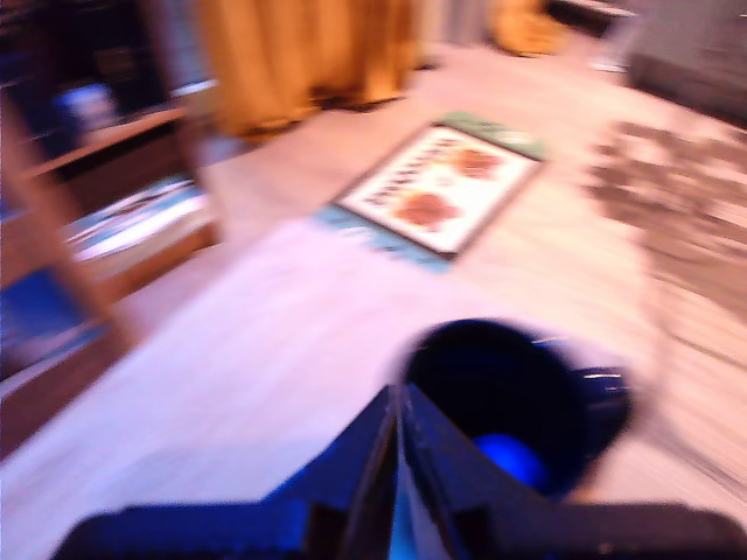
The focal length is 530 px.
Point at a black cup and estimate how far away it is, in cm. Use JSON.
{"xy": [496, 382], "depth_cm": 24.7}
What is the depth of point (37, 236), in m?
0.41
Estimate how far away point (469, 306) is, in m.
0.36
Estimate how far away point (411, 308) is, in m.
0.36
